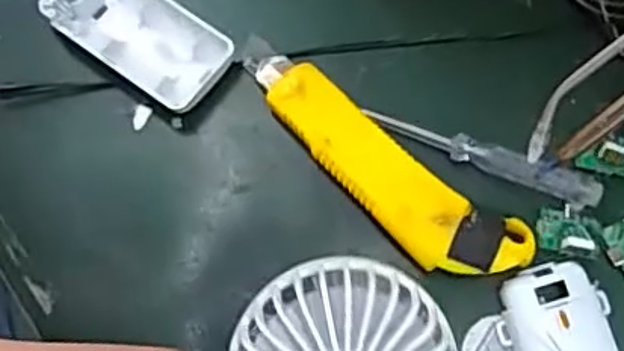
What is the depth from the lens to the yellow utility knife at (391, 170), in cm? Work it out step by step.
Edges: (246, 58), (528, 266)
True size across the line of sight ≈ 16.4 cm
Apparent size = √((528 − 246)² + (266 − 58)²) = 350 px
Focal length ≈ 850 px
Depth = focal length × true size ÷ apparent size = 850 × 16.4 ÷ 350 = 39.8 cm
